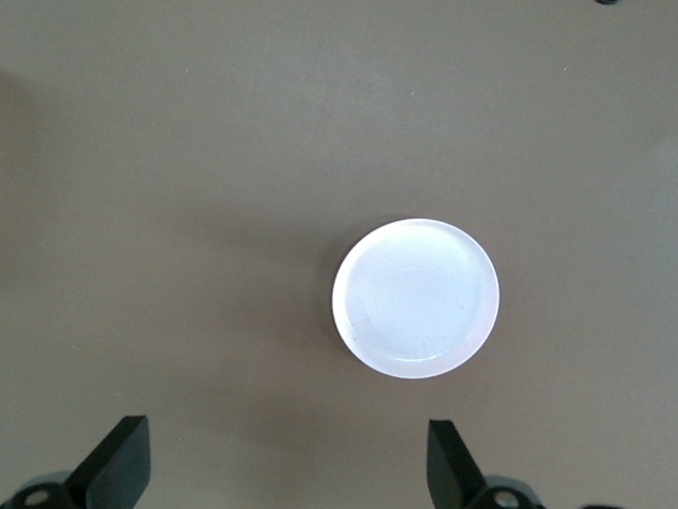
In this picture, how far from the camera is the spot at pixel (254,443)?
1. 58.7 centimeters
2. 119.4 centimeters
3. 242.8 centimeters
1.
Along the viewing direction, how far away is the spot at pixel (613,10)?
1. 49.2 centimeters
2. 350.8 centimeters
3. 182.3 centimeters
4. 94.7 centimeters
1.
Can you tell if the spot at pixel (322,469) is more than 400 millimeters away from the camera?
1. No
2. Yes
2.
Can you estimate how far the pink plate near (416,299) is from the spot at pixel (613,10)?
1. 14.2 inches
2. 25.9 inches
1.
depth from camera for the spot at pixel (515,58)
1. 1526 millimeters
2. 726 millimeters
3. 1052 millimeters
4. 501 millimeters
4.
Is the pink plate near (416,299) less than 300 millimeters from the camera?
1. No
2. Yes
1.
